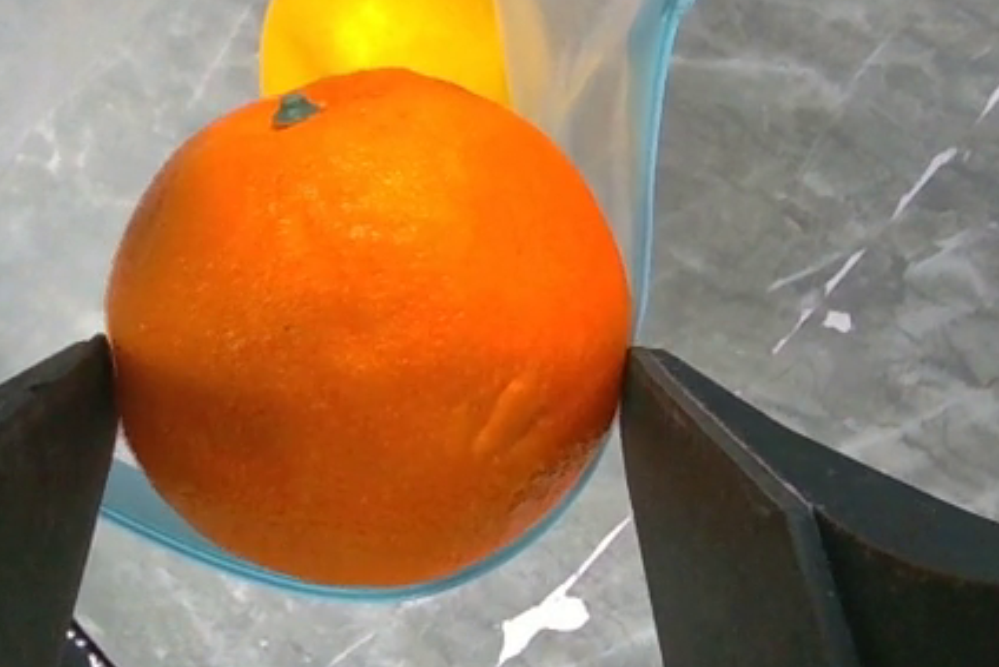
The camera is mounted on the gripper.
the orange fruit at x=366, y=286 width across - 72 millimetres
